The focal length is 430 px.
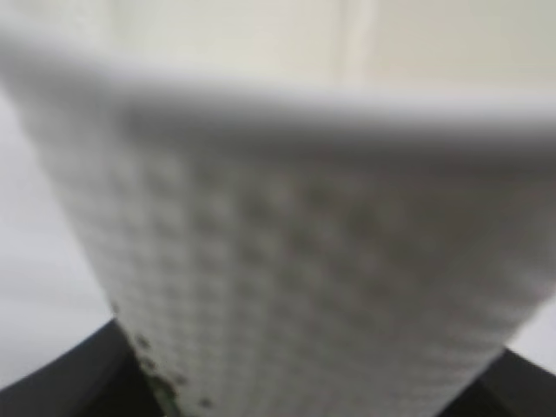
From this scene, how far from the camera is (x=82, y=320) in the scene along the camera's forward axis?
214 mm

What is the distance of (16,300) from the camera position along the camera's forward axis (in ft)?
0.720

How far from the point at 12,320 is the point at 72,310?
0.089ft

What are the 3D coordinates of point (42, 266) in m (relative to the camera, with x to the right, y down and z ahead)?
(-0.130, 0.040, 0.237)

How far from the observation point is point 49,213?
0.878 ft

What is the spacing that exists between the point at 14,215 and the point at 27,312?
0.077 m

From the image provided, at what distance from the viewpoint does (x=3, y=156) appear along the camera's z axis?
30.6 cm

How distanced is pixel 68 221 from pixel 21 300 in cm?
6.0

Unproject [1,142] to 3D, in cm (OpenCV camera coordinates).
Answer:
(-20.4, -3.8, 31.8)

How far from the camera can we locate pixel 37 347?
0.660ft

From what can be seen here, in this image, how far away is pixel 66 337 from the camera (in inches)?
8.12

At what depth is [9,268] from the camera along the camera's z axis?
0.234m

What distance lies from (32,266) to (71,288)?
0.096ft

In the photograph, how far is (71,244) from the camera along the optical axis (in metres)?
0.253

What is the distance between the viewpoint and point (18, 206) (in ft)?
0.886

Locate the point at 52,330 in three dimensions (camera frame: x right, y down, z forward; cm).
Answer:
(-10.9, 6.6, 20.8)

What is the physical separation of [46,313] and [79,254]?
4.1 centimetres
